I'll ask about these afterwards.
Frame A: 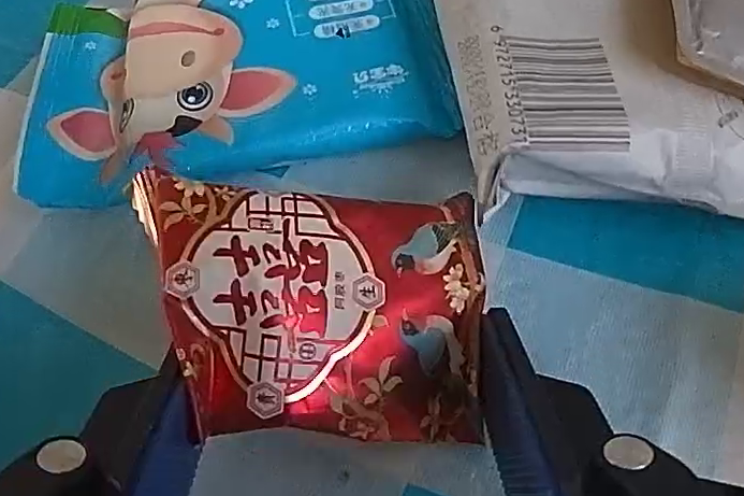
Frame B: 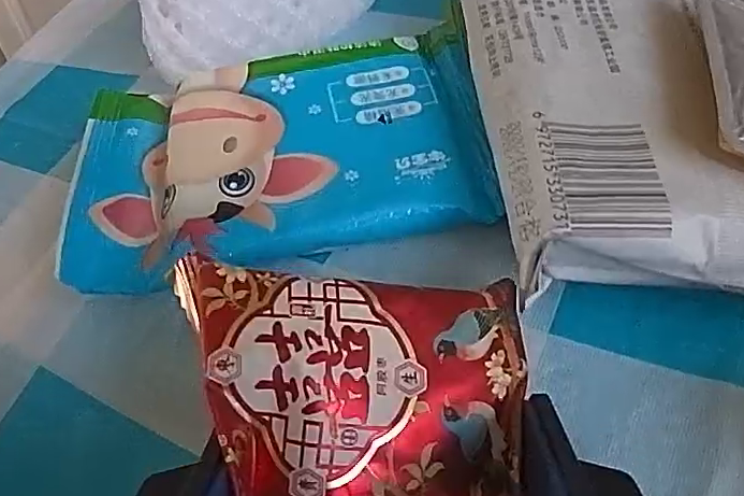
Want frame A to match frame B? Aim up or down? up
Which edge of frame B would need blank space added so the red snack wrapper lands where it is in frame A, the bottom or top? bottom
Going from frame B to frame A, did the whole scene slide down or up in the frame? up
